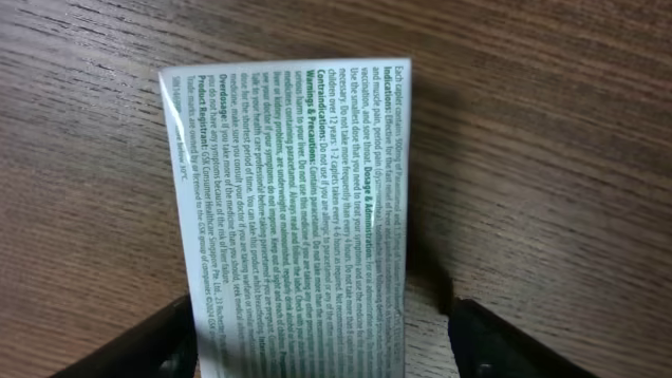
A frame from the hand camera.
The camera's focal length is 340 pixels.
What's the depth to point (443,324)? about 4.1 in
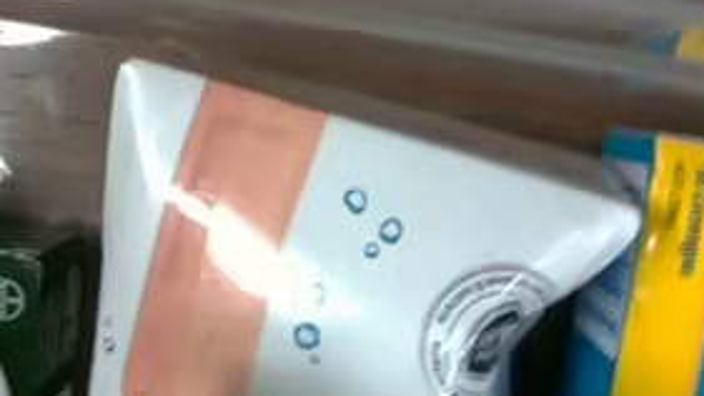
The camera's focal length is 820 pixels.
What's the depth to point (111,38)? about 6.6 in
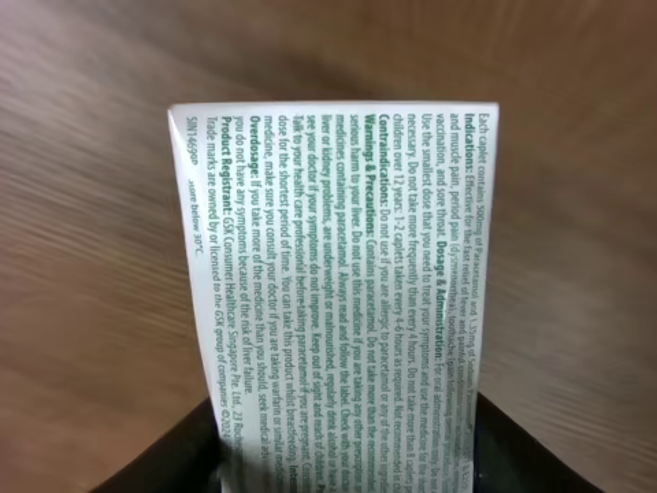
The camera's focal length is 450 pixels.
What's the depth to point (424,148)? about 2.6 in
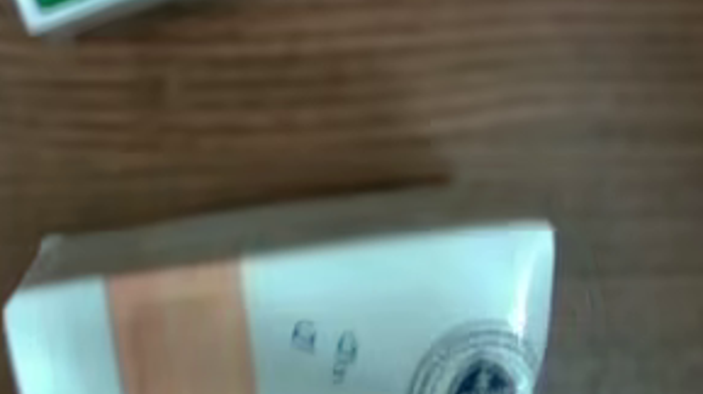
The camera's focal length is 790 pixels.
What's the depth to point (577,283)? about 6.4 in
